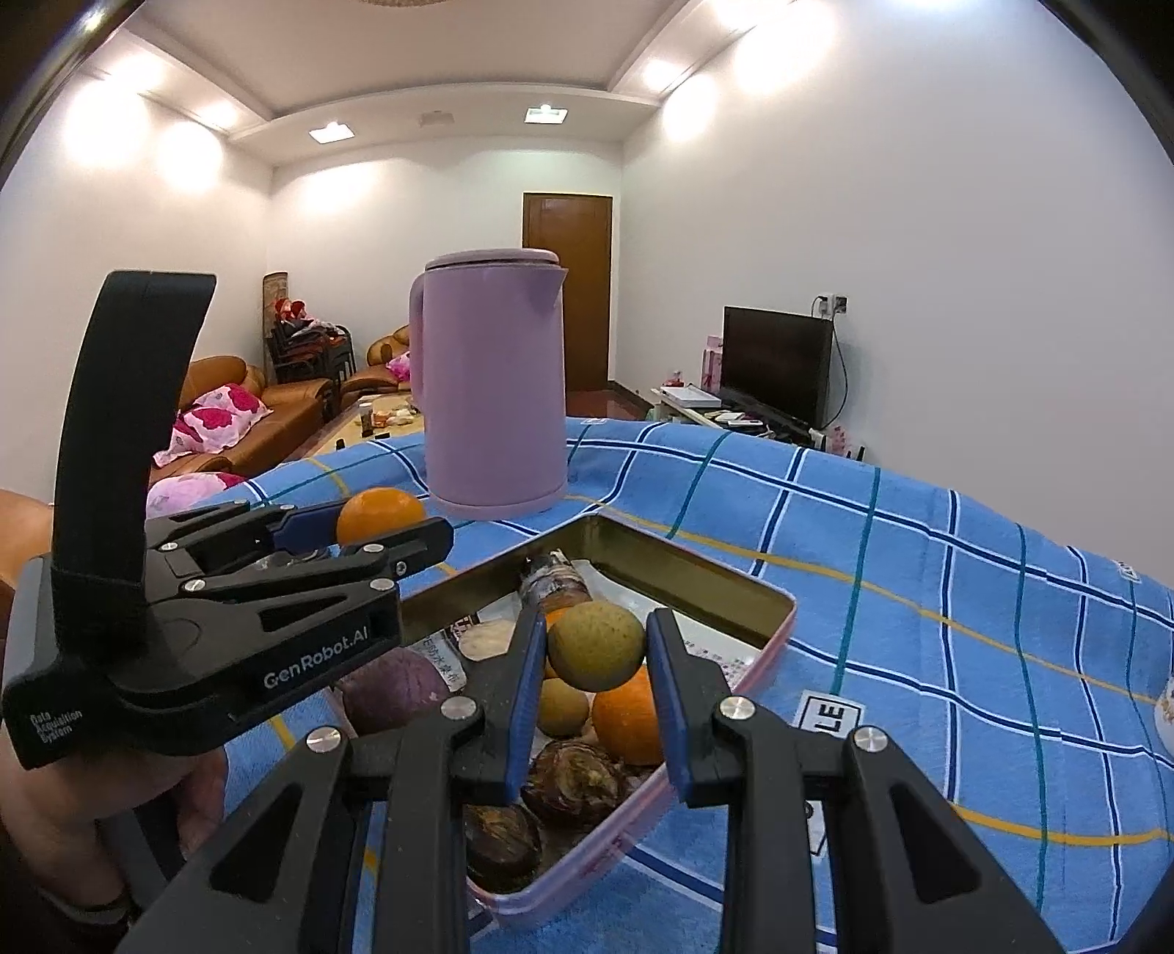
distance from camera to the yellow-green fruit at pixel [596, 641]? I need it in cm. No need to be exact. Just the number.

11

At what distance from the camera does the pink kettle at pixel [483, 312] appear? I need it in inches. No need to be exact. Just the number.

13

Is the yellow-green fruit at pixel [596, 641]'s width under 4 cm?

yes

